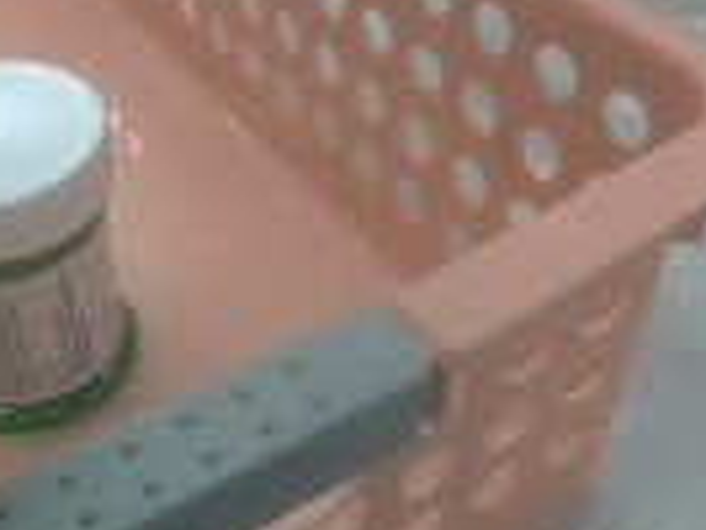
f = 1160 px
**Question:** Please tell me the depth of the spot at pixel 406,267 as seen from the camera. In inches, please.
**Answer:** 9 inches

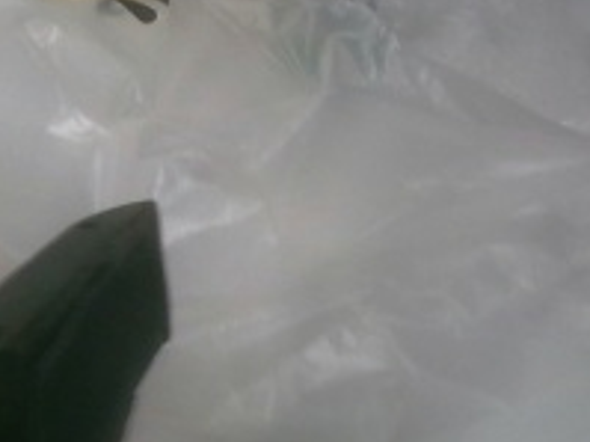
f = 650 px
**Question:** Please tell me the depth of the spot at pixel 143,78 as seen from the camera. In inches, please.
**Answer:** 9 inches

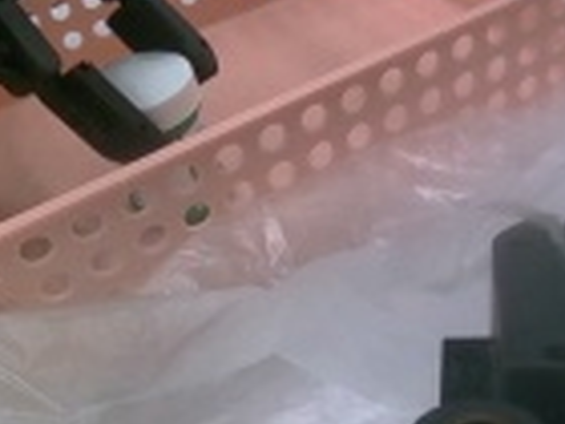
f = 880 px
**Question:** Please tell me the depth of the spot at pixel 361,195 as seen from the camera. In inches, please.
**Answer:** 12 inches

